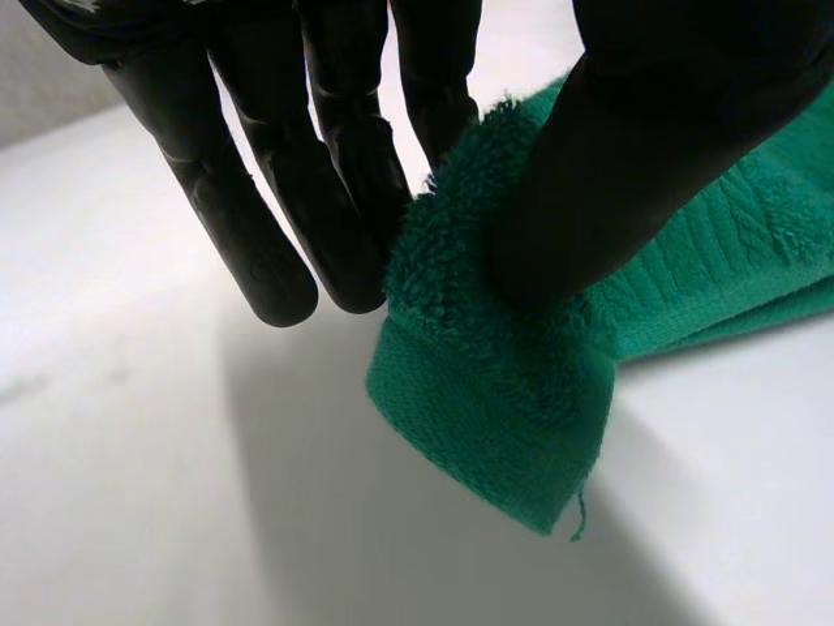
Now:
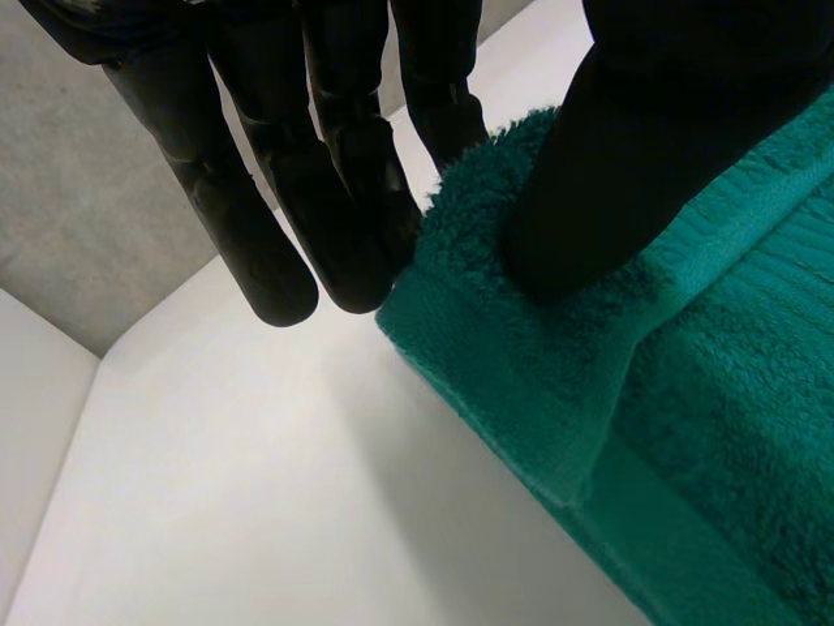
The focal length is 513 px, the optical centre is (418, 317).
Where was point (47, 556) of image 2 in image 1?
out of view
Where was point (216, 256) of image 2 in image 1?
[64, 127]
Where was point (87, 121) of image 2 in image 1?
out of view
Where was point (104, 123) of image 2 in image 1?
out of view
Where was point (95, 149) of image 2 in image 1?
out of view
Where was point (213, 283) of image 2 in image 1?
[44, 147]
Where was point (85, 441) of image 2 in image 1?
out of view
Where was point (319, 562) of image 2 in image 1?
out of view
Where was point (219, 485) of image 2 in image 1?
out of view
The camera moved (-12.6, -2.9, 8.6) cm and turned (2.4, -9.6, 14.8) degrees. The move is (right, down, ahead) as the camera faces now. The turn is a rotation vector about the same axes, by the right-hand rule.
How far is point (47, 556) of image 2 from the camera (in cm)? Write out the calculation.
Same point in image 1: out of view, so can't triangulate
Depth by eye: about 33.7 cm
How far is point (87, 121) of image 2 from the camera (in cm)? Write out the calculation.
Same point in image 1: out of view, so can't triangulate
Depth by eye: about 52.1 cm
